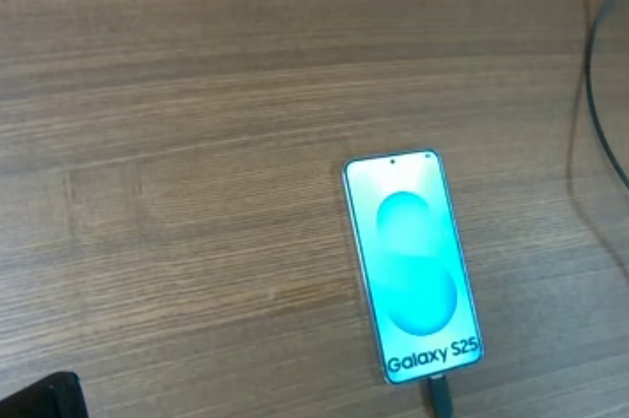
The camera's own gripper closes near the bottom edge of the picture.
Question: Would the gripper still be short of the phone after advancing 50 centimetres in the direction it points? Yes or no?
Answer: No.

Question: how much do we shift the wrist sideways to center the fingers on the phone
Use a full sentence.
Answer: The off-center distance of the phone from the gripper centerline is 2.9 centimetres right.

